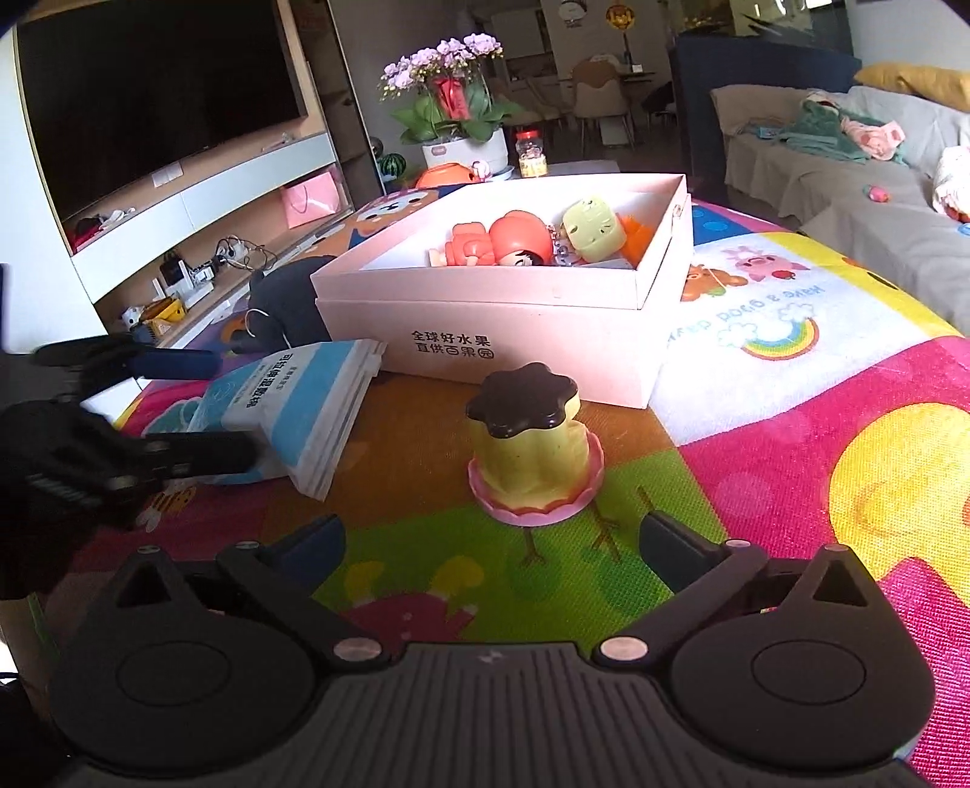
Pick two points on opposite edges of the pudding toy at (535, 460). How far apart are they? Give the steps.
Real size: about 5.9 cm
Opposite edges: (531, 363), (538, 524)
Apparent size = sqrt((538 - 531)^2 + (524 - 363)^2) = 161 px
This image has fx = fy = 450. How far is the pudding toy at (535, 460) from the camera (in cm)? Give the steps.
Distance from the camera = focal length * real size / apparent size = 450 * 5.9 / 161 = 16.5 cm
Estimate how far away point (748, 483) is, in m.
0.156
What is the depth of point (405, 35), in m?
3.012
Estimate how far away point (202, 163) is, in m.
1.541
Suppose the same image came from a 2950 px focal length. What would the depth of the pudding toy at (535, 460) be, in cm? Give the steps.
Distance from the camera = focal length * real size / apparent size = 2950 * 5.9 / 161 = 108.1 cm
